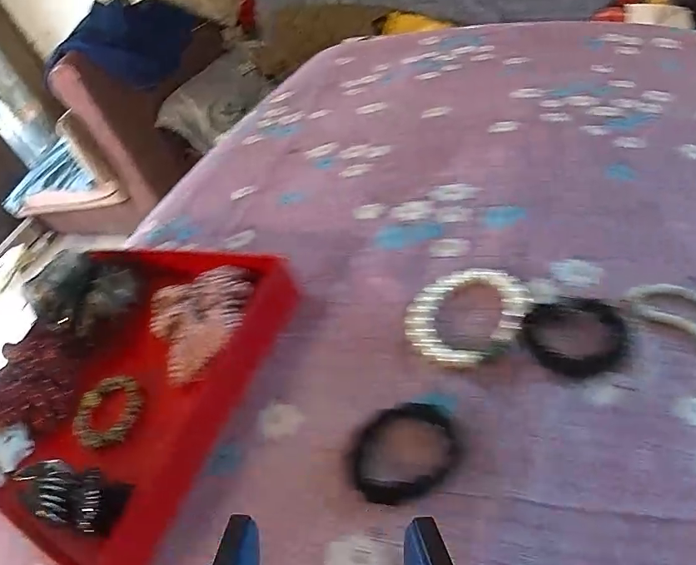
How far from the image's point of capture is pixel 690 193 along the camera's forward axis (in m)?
0.298

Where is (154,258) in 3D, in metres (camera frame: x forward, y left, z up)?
(0.397, 0.156, 0.024)

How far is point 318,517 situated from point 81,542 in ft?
0.525

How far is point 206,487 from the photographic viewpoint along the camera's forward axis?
0.862ft

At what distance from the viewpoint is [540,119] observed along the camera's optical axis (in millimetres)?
415

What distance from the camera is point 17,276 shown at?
7.628ft

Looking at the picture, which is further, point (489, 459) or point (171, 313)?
point (171, 313)

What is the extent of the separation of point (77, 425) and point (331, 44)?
1.607 metres

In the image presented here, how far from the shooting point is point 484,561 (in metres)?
0.187

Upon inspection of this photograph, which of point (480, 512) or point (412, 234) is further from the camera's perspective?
point (412, 234)

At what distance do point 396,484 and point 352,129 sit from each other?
37.7 centimetres

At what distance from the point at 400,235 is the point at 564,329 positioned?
14.0 centimetres

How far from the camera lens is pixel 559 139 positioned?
38.4 centimetres

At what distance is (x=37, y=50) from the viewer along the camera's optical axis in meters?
2.985

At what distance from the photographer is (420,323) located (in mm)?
288

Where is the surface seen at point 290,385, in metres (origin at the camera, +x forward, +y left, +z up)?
(0.295, 0.034, -0.060)

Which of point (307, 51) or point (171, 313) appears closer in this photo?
point (171, 313)

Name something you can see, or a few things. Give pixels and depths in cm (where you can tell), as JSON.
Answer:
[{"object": "white pearl bracelet", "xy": [467, 316]}, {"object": "red tray", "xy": [205, 439], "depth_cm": 27.4}]
